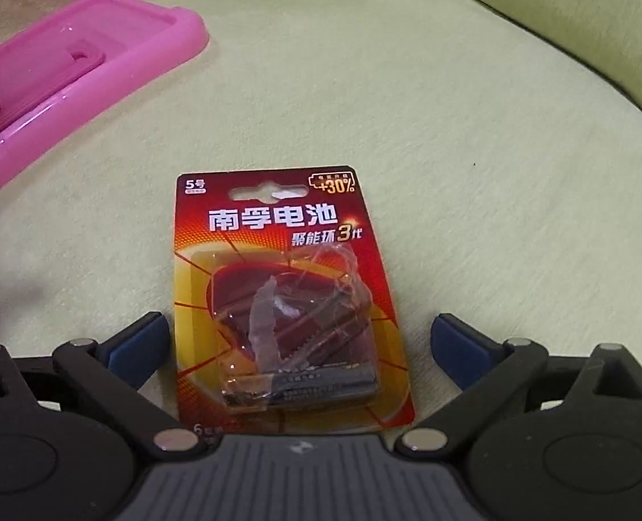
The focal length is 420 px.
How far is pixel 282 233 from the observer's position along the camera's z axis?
157 millimetres

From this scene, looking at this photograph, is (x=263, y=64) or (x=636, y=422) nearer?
(x=636, y=422)

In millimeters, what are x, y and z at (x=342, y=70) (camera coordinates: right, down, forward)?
(14, -121, 253)

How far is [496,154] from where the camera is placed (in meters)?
0.220

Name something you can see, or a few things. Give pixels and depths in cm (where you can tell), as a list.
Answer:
- tray [54,91]
- red battery blister pack [287,295]: 14.0 cm

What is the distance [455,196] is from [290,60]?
144mm

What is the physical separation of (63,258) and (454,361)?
0.538 ft

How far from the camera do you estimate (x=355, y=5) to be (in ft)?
1.055

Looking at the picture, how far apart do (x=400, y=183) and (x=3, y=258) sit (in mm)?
200

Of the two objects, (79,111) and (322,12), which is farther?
(322,12)

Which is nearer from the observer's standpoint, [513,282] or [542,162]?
[513,282]

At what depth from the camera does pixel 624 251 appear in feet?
0.624

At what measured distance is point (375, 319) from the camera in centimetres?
13.8

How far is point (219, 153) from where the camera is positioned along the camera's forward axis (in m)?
0.203

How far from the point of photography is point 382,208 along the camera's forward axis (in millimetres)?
190

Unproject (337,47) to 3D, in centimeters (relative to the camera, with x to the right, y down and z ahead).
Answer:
(1.3, -14.9, 27.1)

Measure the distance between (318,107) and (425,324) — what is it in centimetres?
13.8

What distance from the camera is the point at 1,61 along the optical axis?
245mm
